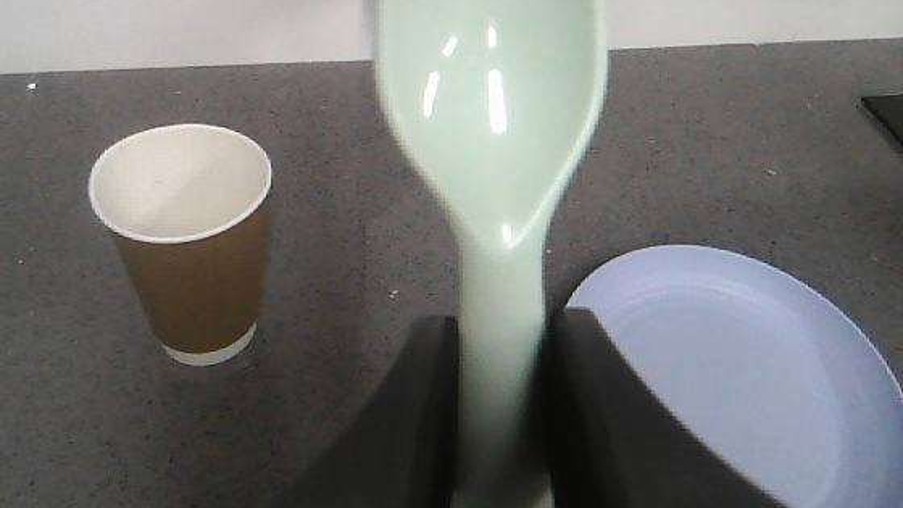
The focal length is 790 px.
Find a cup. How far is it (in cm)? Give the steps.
Pixel: (178, 191)
Endpoints: (153, 129), (254, 329)
Apparent span = sqrt((254 - 153)^2 + (329 - 129)^2) = 224 px
Physical span: about 13.4 cm
Distance from the camera = focal length * physical span / apparent span = 790 * 13.4 / 224 = 47.3 cm
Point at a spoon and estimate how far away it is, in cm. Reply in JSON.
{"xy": [489, 26], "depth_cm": 13.8}
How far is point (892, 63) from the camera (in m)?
0.859
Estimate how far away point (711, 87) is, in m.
0.779
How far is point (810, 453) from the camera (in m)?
0.492
